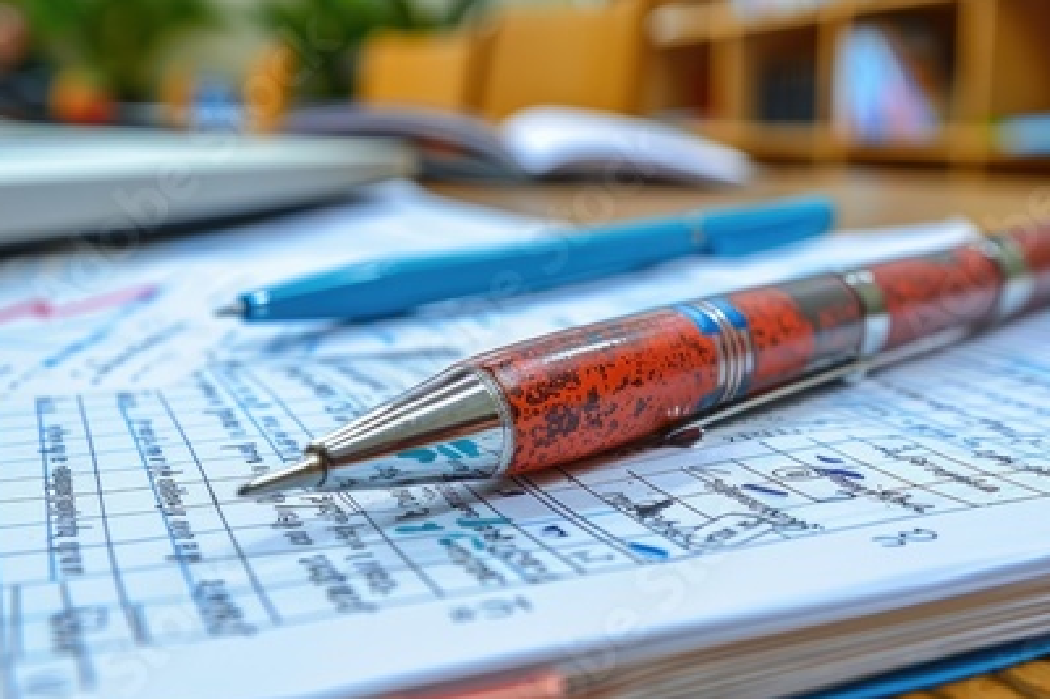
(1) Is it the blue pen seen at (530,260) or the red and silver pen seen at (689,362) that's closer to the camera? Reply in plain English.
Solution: Closer: the red and silver pen
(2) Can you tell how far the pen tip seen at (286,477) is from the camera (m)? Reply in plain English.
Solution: The depth is 0.163 m.
